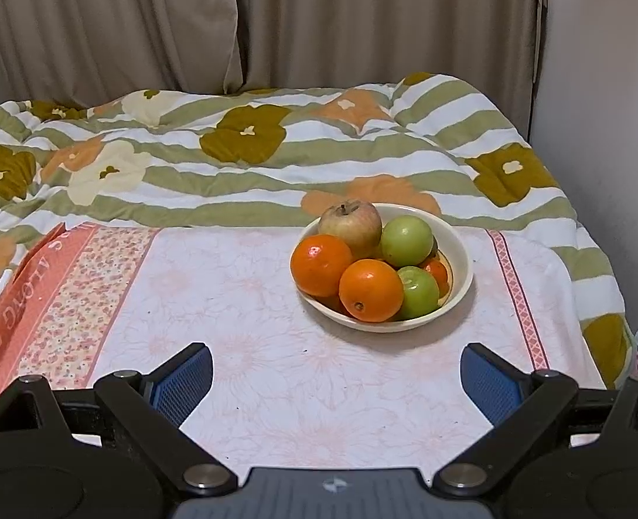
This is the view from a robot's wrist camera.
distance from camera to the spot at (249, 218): 899 millimetres
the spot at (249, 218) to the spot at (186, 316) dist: 455 millimetres
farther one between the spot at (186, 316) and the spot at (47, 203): the spot at (47, 203)
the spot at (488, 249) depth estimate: 524 millimetres
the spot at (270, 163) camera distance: 1064 millimetres
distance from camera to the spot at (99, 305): 485 millimetres
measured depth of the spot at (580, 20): 976 millimetres
